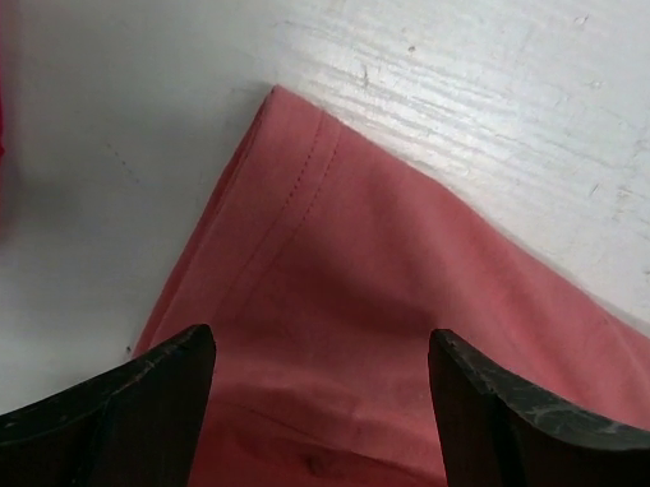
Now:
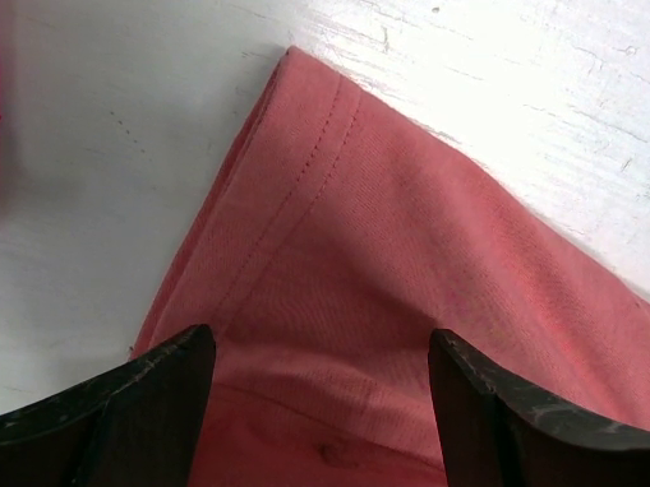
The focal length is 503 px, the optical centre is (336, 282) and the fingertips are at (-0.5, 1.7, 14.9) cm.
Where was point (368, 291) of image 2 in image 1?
[351, 311]
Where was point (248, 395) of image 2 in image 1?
[239, 410]
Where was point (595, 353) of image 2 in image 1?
[567, 368]
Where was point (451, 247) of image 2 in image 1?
[427, 270]
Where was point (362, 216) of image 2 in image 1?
[343, 242]
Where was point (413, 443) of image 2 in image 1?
[396, 453]
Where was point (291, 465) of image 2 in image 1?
[279, 477]
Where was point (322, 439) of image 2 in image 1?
[309, 451]
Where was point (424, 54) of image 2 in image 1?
[401, 89]
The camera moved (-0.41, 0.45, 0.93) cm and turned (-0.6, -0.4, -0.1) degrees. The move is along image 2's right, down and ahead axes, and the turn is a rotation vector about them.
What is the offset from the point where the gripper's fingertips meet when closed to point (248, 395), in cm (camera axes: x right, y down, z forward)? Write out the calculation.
Same point in image 1: (239, 410)
Lens distortion: small
With the camera's turn undone = (239, 410) rotated by (0.6, 0.4, 0.1) degrees = (243, 404)
Disparity in y = 404 - 395 = 9 px, too small to triangulate
Depth by eye ≈ 16.4 cm
Right of the camera = (x - centre x) × depth / focal length = (248 - 336) × 16.4 / 503 = -2.9 cm
Down from the camera = (y - centre y) × depth / focal length = (395 - 282) × 16.4 / 503 = 3.7 cm
From the fingertips = (right, down, depth) - fingertips = (-2.9, 3.7, 16.4) - (-0.5, 1.7, 14.9) = (-2.4, 2.0, 1.5) cm
Between the fingers? no
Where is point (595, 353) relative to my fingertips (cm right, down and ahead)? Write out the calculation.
Same point in image 1: (567, 368)
Lens distortion: small, but the parallax is too slight for a reliable depth
Depth by eye ≈ 16.9 cm
Right of the camera = (x - centre x) × depth / focal length = (595 - 336) × 16.9 / 503 = 8.7 cm
Down from the camera = (y - centre y) × depth / focal length = (353 - 282) × 16.9 / 503 = 2.4 cm
From the fingertips = (right, down, depth) - fingertips = (8.7, 2.4, 16.9) - (-0.5, 1.7, 14.9) = (9.2, 0.7, 2.0) cm
Between the fingers? no
